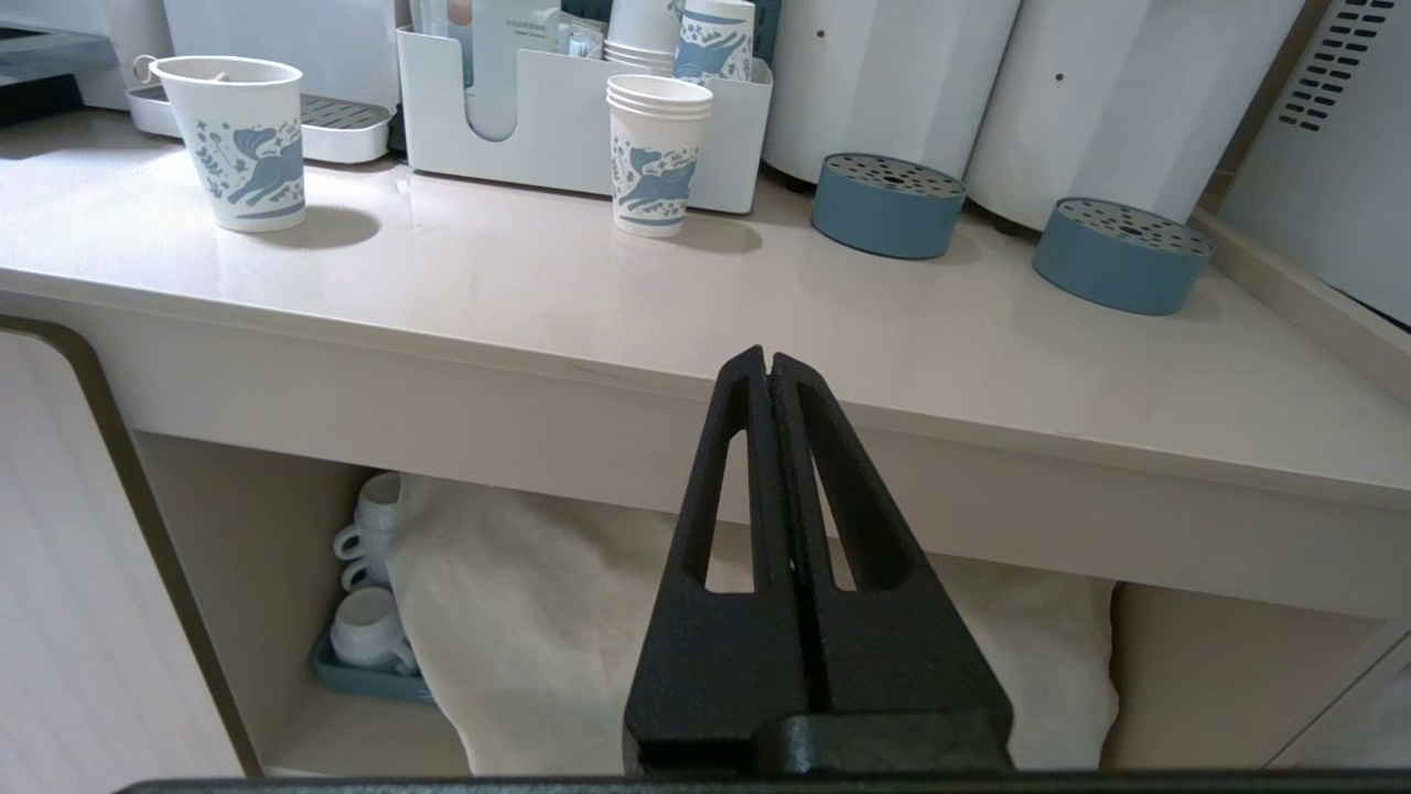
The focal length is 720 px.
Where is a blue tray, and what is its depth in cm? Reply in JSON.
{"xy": [345, 679], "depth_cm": 71.7}
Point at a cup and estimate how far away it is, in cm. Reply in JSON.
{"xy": [233, 95], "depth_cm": 39.5}
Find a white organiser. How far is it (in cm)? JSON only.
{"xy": [551, 156], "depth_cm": 56.5}
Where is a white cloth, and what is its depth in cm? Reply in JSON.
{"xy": [526, 571], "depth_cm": 67.8}
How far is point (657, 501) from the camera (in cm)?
43.5
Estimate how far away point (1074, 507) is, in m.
0.409
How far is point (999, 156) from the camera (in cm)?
64.8
